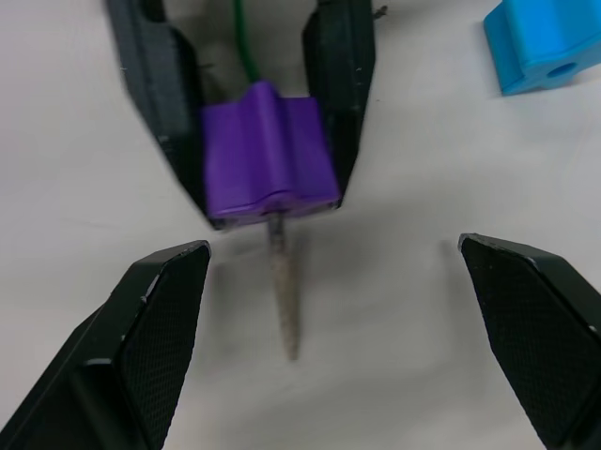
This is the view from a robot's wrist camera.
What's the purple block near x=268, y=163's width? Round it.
It measures about 3 cm.
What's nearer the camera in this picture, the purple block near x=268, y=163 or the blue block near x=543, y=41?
The nearer one is the purple block.
